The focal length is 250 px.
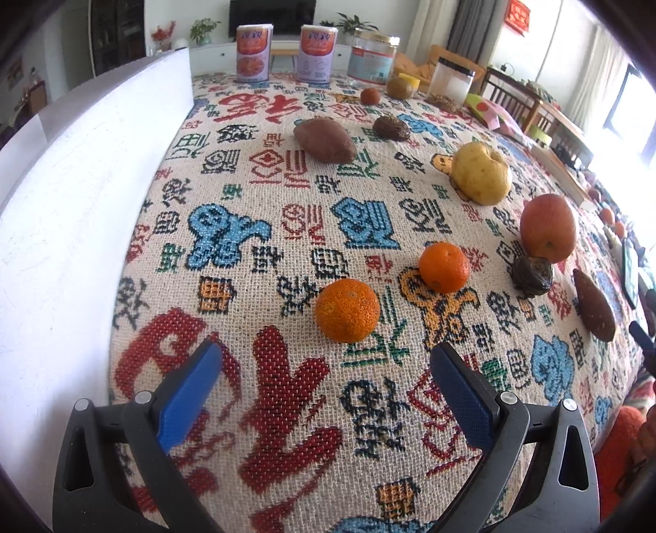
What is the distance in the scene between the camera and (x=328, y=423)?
104 mm

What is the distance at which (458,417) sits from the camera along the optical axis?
7.5cm

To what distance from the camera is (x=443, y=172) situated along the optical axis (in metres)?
0.242

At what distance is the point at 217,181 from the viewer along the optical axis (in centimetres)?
18.4

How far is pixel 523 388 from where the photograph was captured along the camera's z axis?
0.119 m

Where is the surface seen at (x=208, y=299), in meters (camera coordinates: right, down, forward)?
(-0.065, 0.016, 0.130)

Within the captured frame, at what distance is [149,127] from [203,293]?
164 millimetres

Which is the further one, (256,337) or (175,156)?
(175,156)

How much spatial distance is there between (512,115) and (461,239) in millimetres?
2236

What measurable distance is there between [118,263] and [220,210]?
3.25 inches

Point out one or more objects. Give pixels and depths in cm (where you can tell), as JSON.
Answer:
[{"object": "clear tub", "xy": [451, 83]}, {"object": "glass jar", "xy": [372, 57]}, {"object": "orange", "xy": [347, 309], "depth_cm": 11.3}]

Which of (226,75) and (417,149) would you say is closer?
(417,149)

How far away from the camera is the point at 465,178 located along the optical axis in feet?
0.676

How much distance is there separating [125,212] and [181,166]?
83 millimetres

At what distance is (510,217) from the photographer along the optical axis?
0.224m

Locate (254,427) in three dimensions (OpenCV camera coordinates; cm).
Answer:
(-3.3, 7.2, 9.8)

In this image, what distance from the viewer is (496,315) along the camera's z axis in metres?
0.150
